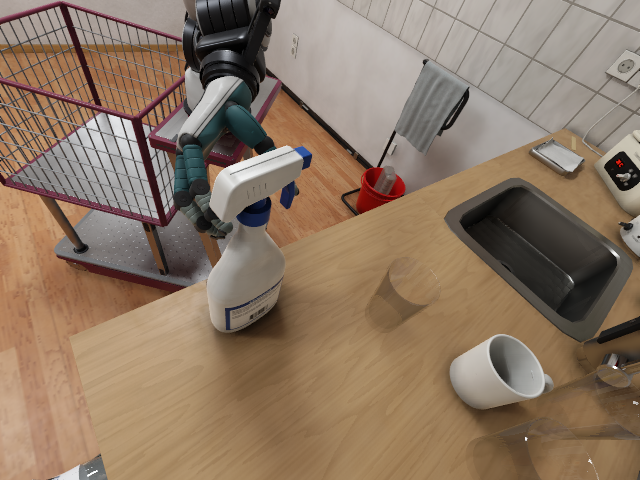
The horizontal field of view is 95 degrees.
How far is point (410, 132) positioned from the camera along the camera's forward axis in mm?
1639

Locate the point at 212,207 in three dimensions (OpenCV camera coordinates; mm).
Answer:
(-92, -28, 250)

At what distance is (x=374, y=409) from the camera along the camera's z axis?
0.40 m

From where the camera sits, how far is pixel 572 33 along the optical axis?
117.5 cm

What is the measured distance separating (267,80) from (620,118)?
1382 millimetres

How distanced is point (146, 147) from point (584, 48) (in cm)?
164.5

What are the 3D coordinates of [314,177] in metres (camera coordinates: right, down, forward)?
(-0.040, -0.456, 2.129)

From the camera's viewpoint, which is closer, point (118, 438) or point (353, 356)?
point (118, 438)

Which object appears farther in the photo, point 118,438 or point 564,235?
point 564,235

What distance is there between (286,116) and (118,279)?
1874 millimetres

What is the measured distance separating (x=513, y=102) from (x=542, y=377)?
58.37 inches

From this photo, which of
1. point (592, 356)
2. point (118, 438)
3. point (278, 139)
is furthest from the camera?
point (278, 139)

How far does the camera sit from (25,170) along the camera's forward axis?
97.9 cm

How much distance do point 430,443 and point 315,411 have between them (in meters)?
0.16

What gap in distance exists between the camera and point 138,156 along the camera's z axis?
113.9 centimetres

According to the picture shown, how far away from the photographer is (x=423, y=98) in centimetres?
151.5

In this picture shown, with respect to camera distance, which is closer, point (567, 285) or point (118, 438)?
point (118, 438)

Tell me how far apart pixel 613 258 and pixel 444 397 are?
2.328 feet

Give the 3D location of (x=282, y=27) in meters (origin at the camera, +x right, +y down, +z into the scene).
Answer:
(-0.328, -1.857, 2.548)

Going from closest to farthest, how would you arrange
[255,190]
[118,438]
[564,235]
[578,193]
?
[255,190] → [118,438] → [564,235] → [578,193]

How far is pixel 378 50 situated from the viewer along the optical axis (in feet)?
6.21

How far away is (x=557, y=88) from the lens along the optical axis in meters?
1.27

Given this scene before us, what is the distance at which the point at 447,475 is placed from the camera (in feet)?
1.21
